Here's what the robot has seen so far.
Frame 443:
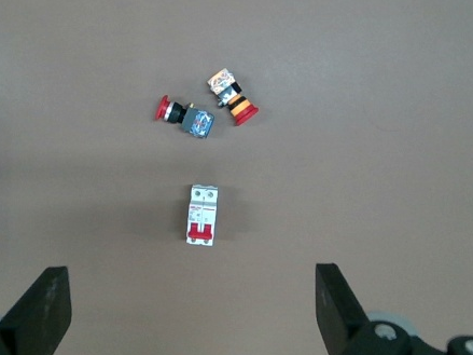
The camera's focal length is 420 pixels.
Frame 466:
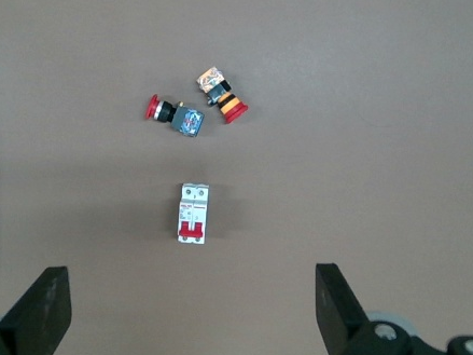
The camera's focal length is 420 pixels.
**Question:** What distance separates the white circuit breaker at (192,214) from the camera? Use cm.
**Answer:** 54.3 centimeters from the camera.

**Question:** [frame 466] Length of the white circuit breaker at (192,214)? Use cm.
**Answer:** Roughly 7.6 centimeters.

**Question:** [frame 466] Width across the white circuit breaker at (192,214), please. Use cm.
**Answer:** Around 3.5 centimeters across.

